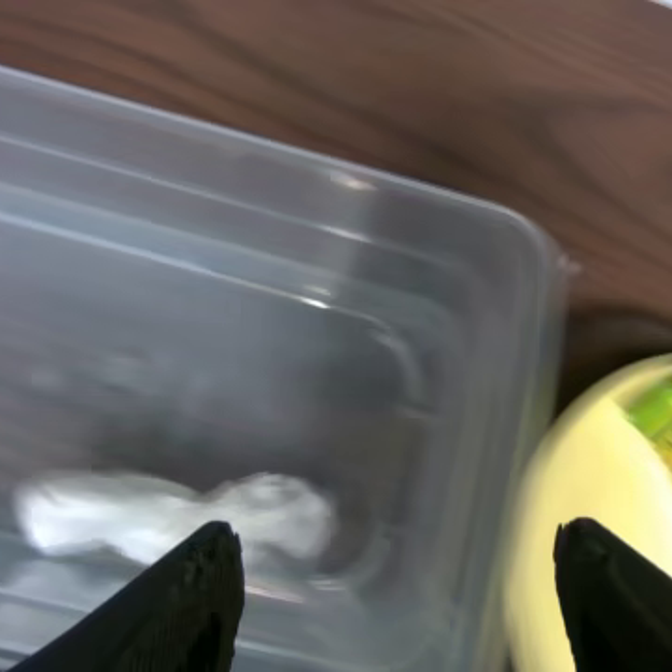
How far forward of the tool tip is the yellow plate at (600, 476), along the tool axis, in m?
0.124 m.
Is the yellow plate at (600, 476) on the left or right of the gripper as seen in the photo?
Right.
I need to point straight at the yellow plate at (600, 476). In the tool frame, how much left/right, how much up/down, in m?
Right by 0.083 m, down by 0.085 m.
